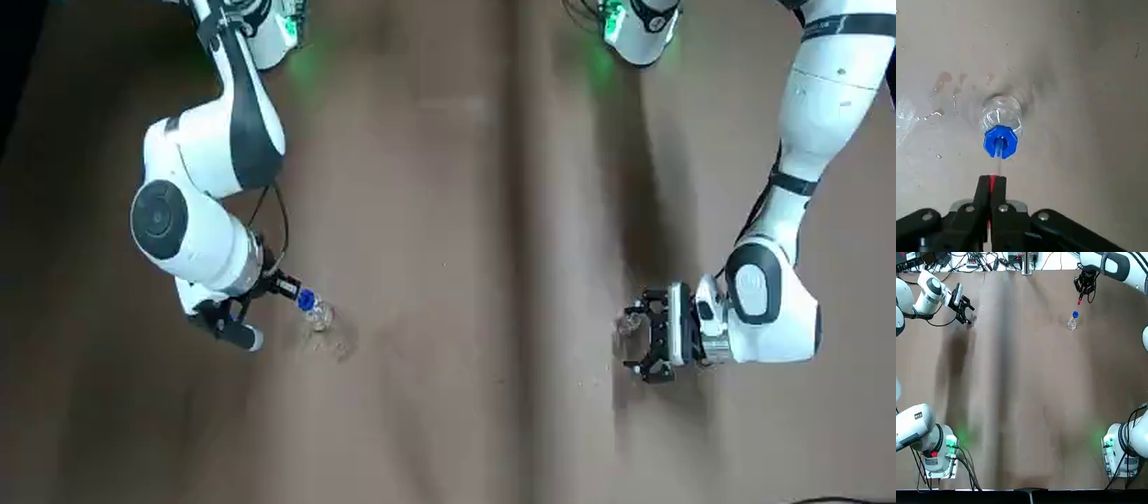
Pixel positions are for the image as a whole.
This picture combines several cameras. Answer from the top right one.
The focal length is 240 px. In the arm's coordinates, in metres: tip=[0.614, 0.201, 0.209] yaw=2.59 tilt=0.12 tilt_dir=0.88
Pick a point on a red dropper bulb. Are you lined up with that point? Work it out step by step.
Red dropper bulb: at (991, 182)
Where the gripper would land: (1000, 134)
Offset right in the image: about 0.000 m
Offset up in the image: about 0.013 m, ignoring height (the point only appears below the landing spot because of the viewpoint)
Image right, in the arm's axes = (cos(yaw), sin(yaw)) = (cos(2.59), sin(2.59)) = (-0.852, 0.524)
Image up, in the arm's axes = (-sin(yaw), cos(yaw)) = (-0.524, -0.852)
Move = offset right * image right + offset up * image up = 0.000 * (-0.852, 0.524) + 0.013 * (-0.524, -0.852) = (-0.007, -0.011) m
Target = tip + move = (0.614, 0.201) + (-0.007, -0.011) = (0.607, 0.190) m
Length of the move = sqrt((-0.007)^2 + (-0.011)^2) = 0.013 m
Lined up (within 0.02 m)? 0.013 < 0.02, so yes
